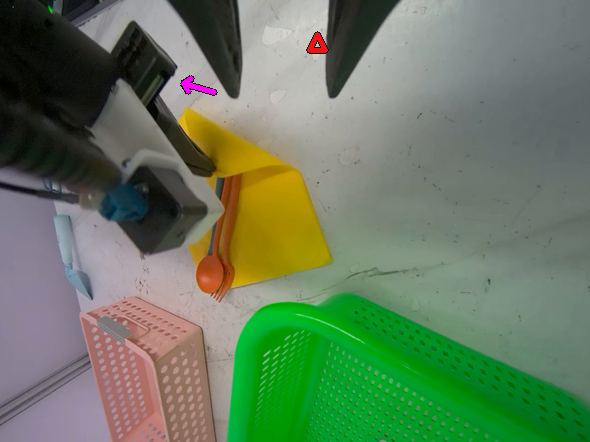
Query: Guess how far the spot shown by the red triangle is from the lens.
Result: The camera is 203 millimetres from the spot shown by the red triangle.
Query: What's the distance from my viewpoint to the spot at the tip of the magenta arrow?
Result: Around 278 millimetres.
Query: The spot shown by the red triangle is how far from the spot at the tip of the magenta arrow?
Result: It's about 164 millimetres.
